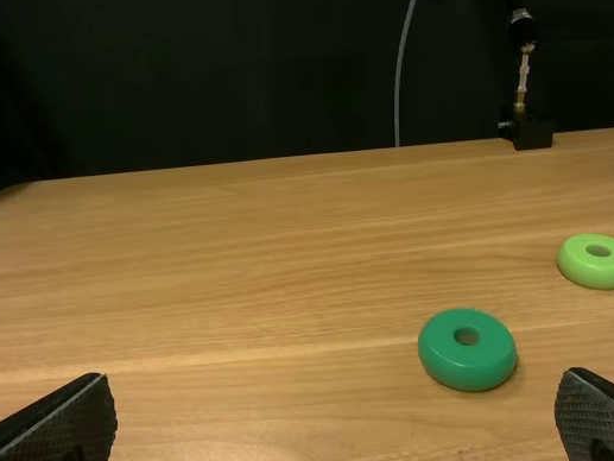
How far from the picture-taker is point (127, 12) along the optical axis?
60.8cm

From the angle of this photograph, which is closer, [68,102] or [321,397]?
[321,397]

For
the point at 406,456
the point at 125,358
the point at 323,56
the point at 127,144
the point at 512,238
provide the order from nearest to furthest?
the point at 406,456, the point at 125,358, the point at 512,238, the point at 323,56, the point at 127,144

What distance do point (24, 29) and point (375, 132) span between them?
1.617 ft

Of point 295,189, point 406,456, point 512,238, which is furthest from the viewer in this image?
point 295,189

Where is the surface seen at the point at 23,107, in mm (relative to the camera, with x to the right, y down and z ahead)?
(-400, -174, 667)

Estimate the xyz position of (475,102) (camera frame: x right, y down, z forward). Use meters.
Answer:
(0.248, -0.188, 0.672)

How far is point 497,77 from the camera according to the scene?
0.66 m

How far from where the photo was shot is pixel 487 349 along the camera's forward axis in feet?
0.87

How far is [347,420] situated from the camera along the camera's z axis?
259 millimetres

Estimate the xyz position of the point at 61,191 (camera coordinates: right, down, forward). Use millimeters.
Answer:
(-308, -49, 593)

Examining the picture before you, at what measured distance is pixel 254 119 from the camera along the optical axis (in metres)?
0.68

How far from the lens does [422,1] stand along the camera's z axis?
0.61 meters

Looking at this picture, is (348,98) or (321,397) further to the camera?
(348,98)

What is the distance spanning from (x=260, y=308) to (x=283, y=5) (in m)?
0.44

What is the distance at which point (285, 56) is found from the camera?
2.105 ft

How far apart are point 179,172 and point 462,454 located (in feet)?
1.59

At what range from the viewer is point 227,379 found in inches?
11.63

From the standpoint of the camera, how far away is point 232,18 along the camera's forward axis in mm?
616

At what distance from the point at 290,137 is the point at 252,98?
0.259 ft

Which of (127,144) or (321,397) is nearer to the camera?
(321,397)

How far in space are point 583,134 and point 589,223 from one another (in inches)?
9.51

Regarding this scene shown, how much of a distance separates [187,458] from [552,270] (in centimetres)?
29.1
